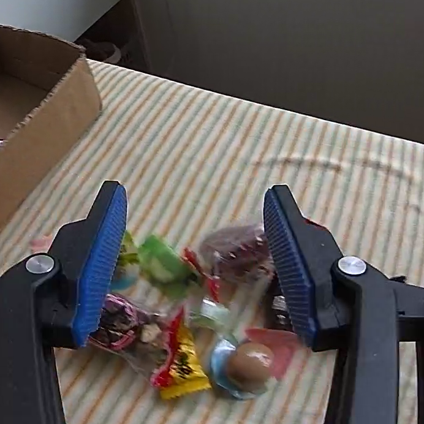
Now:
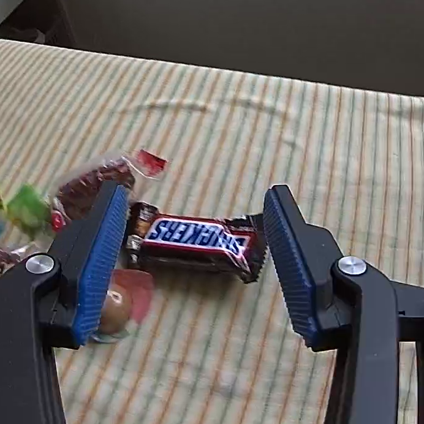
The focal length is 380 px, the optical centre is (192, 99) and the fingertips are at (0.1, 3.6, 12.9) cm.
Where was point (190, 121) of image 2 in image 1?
[325, 179]
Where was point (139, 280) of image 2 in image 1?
[284, 339]
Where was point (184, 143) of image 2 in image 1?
[320, 203]
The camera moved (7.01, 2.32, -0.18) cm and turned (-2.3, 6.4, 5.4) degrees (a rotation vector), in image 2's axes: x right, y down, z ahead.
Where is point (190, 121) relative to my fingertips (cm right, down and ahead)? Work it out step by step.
In image 1: (325, 179)
Lens distortion: too large to triangulate
Depth by eye ≈ 26.3 cm
Right of the camera = (x - centre x) · depth / focal length = (190 - 192) · 26.3 / 380 = -0.1 cm
Down from the camera = (y - centre y) · depth / focal length = (121 - 99) · 26.3 / 380 = 1.5 cm
From the fingertips = (right, down, depth) - fingertips = (-0.1, 1.5, 26.3) - (0.1, 3.6, 12.9) = (-0.2, -2.1, 13.4) cm
Is that point where the fingertips would close? no
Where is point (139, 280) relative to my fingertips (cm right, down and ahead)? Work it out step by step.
In image 1: (284, 339)
Lens distortion: too large to triangulate
Depth by eye ≈ 18.3 cm
Right of the camera ≈ -2.8 cm
Down from the camera ≈ 9.6 cm
From the fingertips = (right, down, depth) - fingertips = (-2.8, 9.6, 18.3) - (0.1, 3.6, 12.9) = (-2.9, 6.0, 5.4) cm
Is that point where the fingertips would close? no
